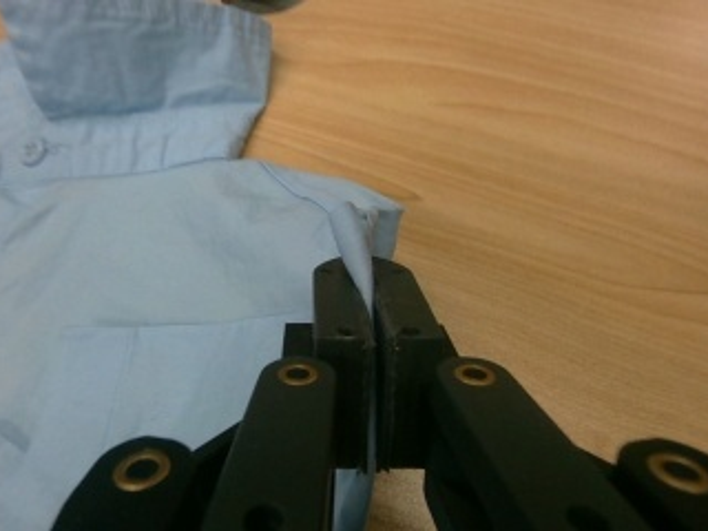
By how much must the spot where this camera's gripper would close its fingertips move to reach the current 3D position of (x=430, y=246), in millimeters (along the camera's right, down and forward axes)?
(25, -13, 50)

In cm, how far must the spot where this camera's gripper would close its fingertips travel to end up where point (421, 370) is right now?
3.9

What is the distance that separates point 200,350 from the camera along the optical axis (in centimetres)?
13.2

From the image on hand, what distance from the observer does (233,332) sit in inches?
5.31

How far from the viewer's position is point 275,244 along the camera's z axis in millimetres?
150

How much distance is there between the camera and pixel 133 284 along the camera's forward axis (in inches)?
5.98

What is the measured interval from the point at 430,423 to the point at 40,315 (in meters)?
0.131

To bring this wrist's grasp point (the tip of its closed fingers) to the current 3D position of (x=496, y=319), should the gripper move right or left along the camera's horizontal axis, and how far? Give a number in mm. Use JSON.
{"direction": "right", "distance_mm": 43}

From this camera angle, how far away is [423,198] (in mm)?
172

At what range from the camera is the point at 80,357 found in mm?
133

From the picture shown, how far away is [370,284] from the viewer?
0.095m

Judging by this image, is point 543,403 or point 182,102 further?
point 182,102

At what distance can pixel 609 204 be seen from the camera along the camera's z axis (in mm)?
170

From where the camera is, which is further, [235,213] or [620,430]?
[235,213]

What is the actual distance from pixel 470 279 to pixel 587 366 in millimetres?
41

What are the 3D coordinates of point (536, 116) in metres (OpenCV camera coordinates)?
(0.070, -0.057, 0.190)

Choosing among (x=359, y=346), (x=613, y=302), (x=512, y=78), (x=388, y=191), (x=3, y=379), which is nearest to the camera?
(x=359, y=346)

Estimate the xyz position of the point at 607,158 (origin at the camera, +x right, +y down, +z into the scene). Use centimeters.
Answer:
(9.1, -3.9, 17.9)

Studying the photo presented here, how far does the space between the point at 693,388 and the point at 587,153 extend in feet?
0.280

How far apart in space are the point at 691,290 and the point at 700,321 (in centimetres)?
1.0

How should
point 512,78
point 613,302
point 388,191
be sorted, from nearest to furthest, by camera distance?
point 613,302
point 388,191
point 512,78

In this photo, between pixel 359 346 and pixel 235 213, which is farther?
pixel 235 213

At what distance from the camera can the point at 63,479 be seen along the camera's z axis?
4.16 inches

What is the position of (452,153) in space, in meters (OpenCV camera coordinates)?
(0.036, -0.042, 0.182)

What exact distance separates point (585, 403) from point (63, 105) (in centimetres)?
20.7

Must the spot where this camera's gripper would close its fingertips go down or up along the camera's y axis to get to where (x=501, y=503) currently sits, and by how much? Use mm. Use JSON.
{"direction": "down", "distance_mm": 19}

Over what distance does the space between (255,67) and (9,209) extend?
10.8cm
